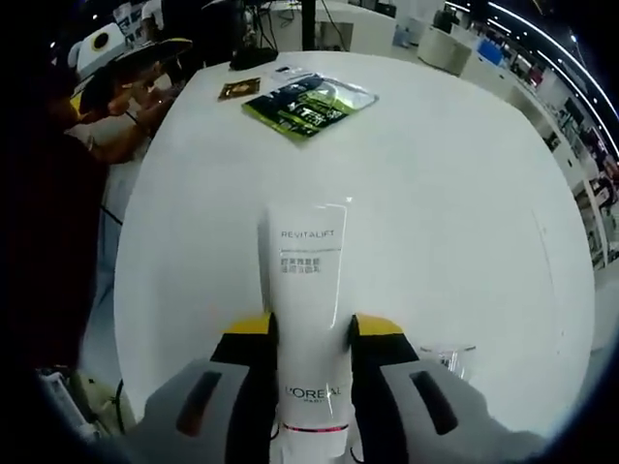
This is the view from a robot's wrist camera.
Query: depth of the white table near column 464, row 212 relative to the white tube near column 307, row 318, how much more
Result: about 6.8 centimetres
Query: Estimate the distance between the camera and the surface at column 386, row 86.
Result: about 26.3 centimetres
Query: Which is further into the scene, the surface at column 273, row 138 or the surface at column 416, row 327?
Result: the surface at column 273, row 138
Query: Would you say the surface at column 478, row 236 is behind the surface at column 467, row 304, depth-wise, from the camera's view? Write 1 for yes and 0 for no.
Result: 1
